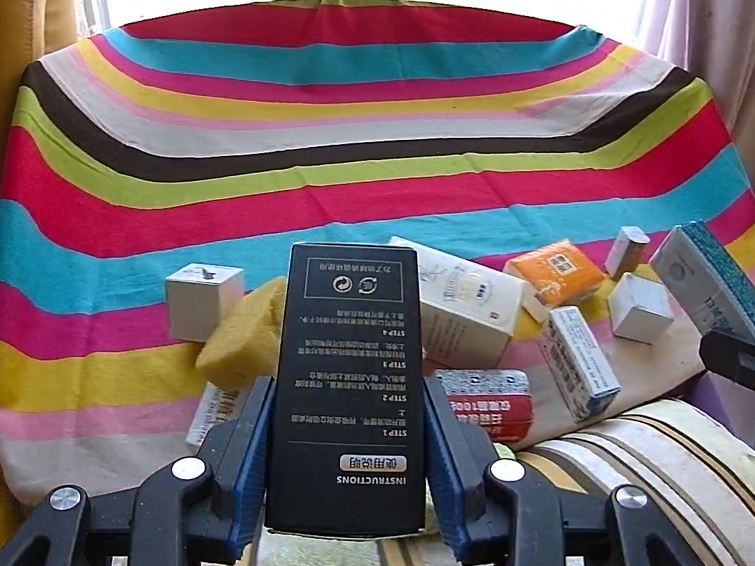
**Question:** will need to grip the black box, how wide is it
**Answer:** Maybe 3.7 cm.

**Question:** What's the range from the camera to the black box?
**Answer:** Depth: 10.4 cm.

